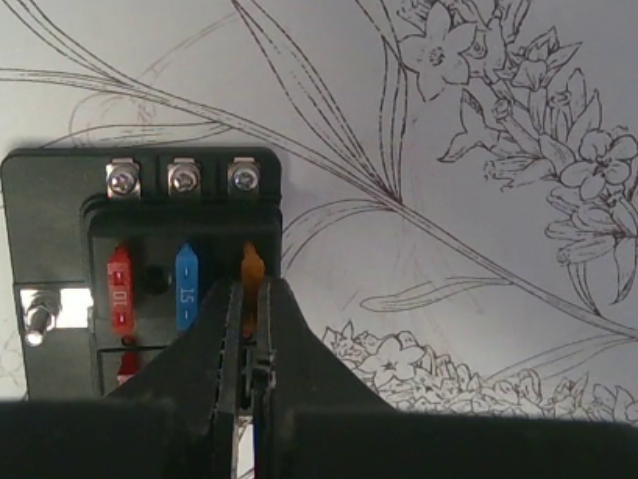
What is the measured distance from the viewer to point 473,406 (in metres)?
0.211

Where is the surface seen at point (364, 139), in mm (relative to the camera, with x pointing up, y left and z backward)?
(27, -12, -166)

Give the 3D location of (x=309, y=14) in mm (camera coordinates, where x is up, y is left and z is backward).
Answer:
(56, 2, -150)

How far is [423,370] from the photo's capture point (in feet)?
0.658

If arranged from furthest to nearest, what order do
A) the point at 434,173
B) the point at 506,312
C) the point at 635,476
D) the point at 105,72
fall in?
the point at 506,312, the point at 434,173, the point at 105,72, the point at 635,476

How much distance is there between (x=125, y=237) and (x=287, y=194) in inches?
1.82

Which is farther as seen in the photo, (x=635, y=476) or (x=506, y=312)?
(x=506, y=312)

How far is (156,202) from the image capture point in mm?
152

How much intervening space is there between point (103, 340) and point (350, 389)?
0.090 meters

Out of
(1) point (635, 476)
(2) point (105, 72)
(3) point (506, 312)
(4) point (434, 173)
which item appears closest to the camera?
(1) point (635, 476)

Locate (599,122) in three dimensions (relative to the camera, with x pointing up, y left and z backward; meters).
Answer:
(0.033, -0.079, -0.180)

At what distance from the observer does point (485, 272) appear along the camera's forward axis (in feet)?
0.627

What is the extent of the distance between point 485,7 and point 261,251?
8.5cm

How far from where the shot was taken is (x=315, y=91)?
0.518ft

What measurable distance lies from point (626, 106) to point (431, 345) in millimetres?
89

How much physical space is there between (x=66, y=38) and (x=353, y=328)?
11.4 centimetres

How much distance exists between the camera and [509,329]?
202 millimetres

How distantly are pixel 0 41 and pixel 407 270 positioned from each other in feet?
0.411

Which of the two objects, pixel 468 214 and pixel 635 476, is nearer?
pixel 635 476

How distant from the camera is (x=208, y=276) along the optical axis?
0.496 feet

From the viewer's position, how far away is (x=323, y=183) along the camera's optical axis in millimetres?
168

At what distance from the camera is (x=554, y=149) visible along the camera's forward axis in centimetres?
18.0

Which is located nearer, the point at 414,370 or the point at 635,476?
the point at 635,476
